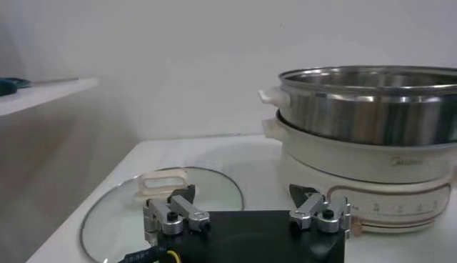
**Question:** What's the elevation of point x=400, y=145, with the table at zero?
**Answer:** Roughly 15 cm

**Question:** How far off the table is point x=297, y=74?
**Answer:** Roughly 22 cm

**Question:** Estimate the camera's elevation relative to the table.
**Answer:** Roughly 28 cm

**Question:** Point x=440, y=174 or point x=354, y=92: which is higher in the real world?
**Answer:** Point x=354, y=92

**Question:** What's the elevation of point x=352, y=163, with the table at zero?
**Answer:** Roughly 12 cm

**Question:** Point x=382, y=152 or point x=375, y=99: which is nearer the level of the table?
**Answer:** Point x=382, y=152

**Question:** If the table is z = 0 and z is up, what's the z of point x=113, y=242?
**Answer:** Roughly 0 cm

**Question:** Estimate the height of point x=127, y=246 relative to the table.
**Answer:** Roughly 0 cm

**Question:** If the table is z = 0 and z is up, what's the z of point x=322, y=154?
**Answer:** Roughly 12 cm

